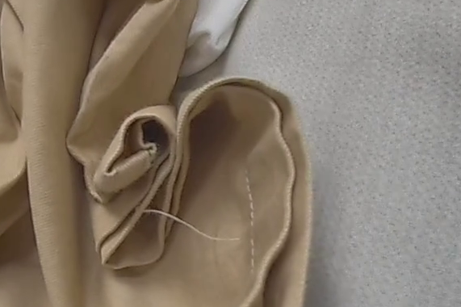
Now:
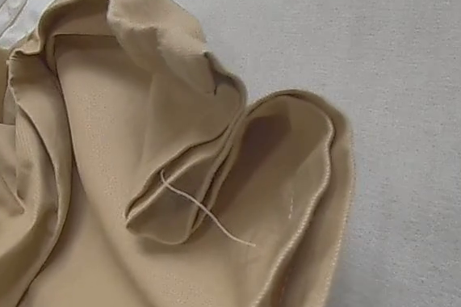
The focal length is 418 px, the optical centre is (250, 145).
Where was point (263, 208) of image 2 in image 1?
moved
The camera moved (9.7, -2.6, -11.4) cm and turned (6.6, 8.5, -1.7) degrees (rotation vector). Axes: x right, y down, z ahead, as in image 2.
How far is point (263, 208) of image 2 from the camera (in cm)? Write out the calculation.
Match in image 1: it moved, so can't triangulate
Depth ≈ 10.3 cm
